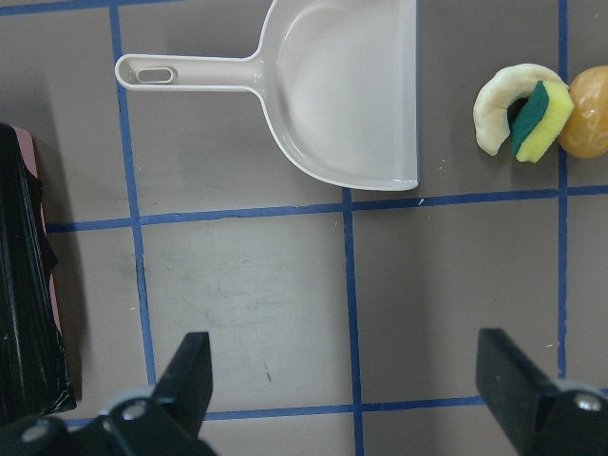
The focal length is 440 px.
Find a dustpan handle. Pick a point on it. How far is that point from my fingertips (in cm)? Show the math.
Where the fingertips would meet: at (343, 334), depth ≈ 15.9 cm
Dustpan handle: at (140, 71), depth ≈ 39.7 cm
Ahead = object depth - fingertip depth = 39.7 - 15.9 = 23.8 cm
Right of the fingertips ≈ -16.5 cm
Down from the fingertips ≈ -17.7 cm
Straight-line distance = √(ahead² + right² + down²) = √(23.8² + (-16.5)² + (-17.7)²) = 33.9 cm
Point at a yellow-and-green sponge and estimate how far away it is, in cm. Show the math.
Location: (541, 119)
Edges: (517, 158), (562, 84)
Size in the image = √((562 - 517)² + (158 - 84)²) = 87 px
Actual size ≈ 8.4 cm
Depth = focal length · actual size / size in the image = 440 · 8.4 / 87 = 42.5 cm
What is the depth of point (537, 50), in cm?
47.2
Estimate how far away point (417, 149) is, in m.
0.475
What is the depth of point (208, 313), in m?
0.507
